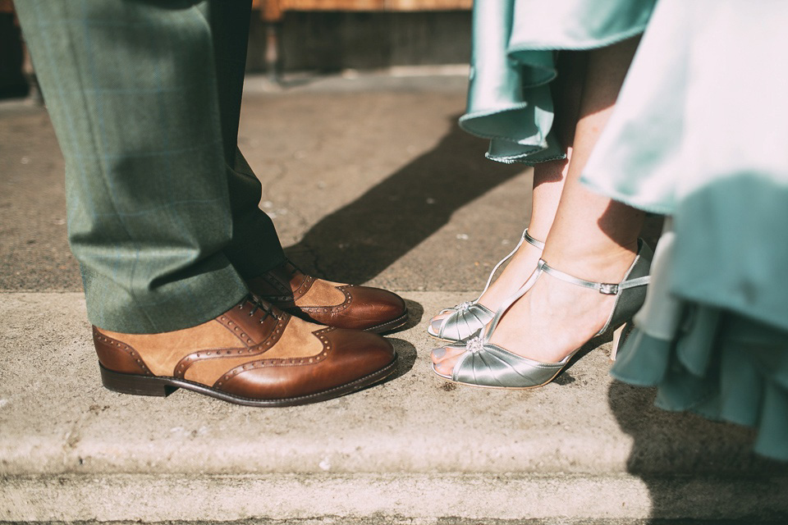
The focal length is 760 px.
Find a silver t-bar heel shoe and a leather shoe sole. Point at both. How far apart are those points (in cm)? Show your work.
Silver t-bar heel shoe: at (533, 371), depth ≈ 76.1 cm
Leather shoe sole: at (175, 383), depth ≈ 74.4 cm
Offset across the image ≈ 35.4 cm
Depth offset = 76.1 - 74.4 = 1.7 cm
Straight-line distance = sqrt(offset across the image^2 + depth offset^2) = sqrt(35.4^2 + 1.7^2) = 35.4 cm
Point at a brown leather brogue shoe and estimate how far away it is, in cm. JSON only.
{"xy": [245, 358], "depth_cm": 73.5}
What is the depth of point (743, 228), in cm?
53.9
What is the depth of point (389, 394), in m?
0.766
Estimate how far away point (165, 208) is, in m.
0.680
